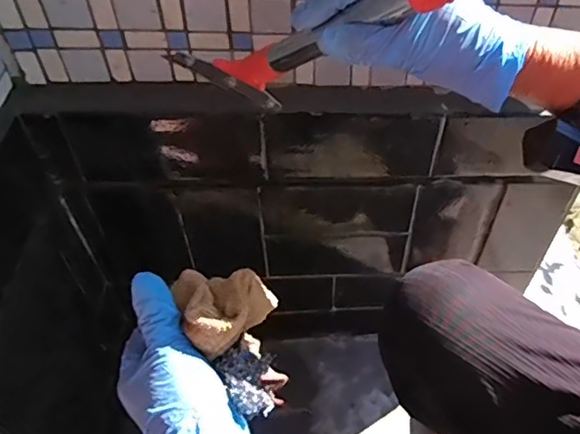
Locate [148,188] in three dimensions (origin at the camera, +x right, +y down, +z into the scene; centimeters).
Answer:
(-16.8, -3.7, 69.6)

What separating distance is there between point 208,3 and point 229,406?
0.366 meters

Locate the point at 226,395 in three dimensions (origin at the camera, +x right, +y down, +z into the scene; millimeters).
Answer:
(-37, 113, 359)

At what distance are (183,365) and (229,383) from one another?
0.032 m

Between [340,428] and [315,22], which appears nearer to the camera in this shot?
[315,22]

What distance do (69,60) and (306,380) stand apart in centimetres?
67.6

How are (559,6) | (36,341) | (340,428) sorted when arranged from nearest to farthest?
(559,6), (36,341), (340,428)

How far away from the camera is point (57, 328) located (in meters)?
0.670

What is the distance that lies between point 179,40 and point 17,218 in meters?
0.245

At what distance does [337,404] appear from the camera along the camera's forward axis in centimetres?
95.1

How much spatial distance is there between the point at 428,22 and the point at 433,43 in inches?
0.48

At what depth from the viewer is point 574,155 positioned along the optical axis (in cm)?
30.9

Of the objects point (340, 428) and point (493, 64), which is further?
point (340, 428)

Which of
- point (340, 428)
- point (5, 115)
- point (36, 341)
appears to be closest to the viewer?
point (5, 115)

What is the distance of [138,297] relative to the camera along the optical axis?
0.373 metres

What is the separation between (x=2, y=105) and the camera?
0.564 metres

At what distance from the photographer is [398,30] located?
301 mm

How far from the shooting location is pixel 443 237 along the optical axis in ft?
3.457

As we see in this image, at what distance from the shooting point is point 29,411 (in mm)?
627

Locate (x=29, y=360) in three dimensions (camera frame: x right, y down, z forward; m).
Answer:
(-0.262, 0.146, 0.613)

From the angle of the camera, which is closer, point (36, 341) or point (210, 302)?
point (210, 302)

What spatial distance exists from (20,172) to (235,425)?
1.331 feet

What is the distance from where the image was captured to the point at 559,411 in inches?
16.10
